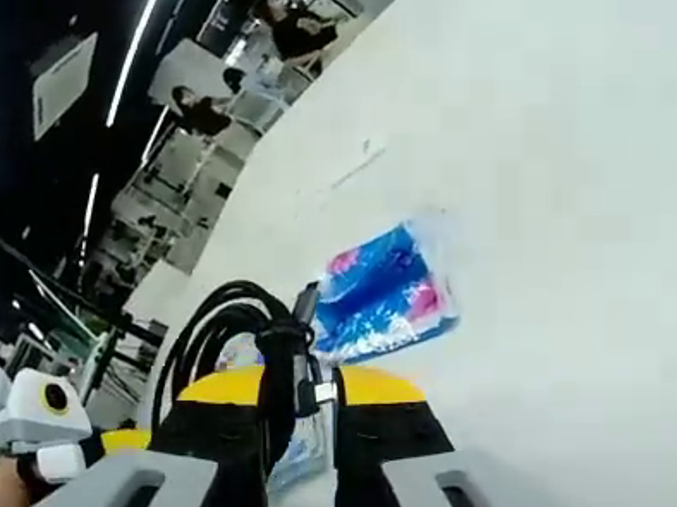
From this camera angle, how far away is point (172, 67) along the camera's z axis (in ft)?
15.567

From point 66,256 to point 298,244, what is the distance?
590.3 cm

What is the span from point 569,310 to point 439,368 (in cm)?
8.7

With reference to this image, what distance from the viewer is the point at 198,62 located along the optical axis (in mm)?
4795

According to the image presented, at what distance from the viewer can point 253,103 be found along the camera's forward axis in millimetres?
3027

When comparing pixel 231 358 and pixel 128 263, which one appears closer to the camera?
pixel 231 358

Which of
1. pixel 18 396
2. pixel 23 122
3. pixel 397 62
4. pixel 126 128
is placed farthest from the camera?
pixel 126 128

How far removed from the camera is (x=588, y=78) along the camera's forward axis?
0.195 meters

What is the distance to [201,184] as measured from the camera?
189.91 inches

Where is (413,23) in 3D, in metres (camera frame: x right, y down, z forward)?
(0.149, -0.409, 0.554)

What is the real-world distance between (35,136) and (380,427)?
165.21 inches

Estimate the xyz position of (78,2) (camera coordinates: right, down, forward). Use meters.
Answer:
(-2.379, -2.284, 2.097)

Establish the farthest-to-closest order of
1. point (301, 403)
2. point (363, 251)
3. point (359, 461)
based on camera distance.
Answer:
1. point (363, 251)
2. point (301, 403)
3. point (359, 461)

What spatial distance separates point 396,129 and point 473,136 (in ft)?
0.473

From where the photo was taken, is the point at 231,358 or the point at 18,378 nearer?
the point at 18,378

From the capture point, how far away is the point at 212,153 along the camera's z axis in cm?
433.8

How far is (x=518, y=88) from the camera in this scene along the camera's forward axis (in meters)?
0.261

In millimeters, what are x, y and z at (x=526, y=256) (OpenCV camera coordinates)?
(113, 5, 198)

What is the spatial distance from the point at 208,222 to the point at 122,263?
164.7cm

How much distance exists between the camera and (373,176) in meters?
0.407

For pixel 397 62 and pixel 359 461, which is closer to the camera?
pixel 359 461

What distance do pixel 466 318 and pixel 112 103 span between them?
553.9cm

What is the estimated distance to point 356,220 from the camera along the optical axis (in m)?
0.386
